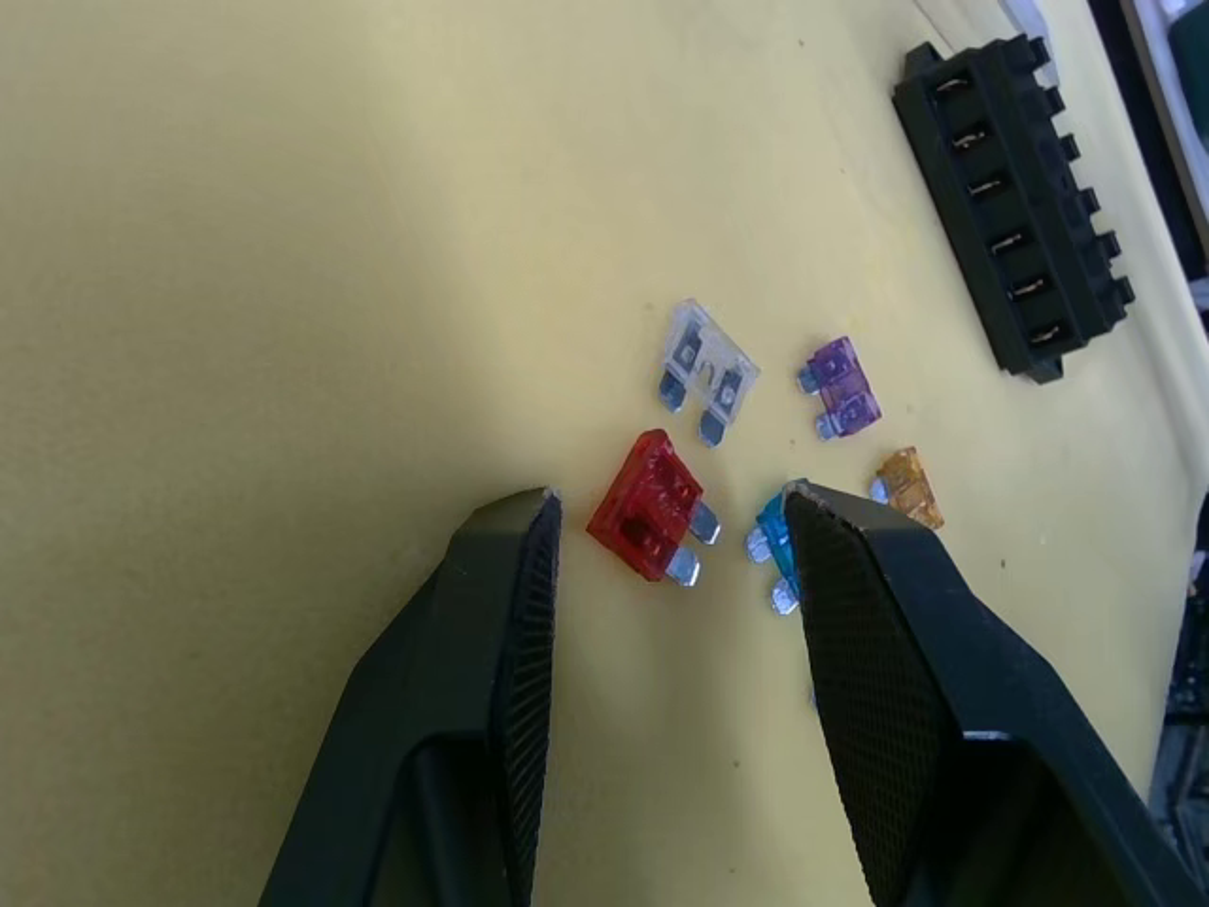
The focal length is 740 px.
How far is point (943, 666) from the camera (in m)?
0.060
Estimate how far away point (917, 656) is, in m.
0.062
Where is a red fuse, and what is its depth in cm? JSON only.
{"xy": [650, 507], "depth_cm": 10.6}
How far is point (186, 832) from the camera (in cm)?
6.5
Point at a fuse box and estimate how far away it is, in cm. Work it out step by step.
Pixel: (1013, 205)
Edge pixels: (962, 50), (1069, 353)
Apparent size = √((1069 − 962)² + (353 − 50)²) = 321 px
Real size ≈ 9.5 cm
Depth = focal length × real size / apparent size = 740 × 9.5 / 321 = 21.9 cm
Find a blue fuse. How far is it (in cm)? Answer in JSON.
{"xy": [773, 539], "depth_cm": 12.5}
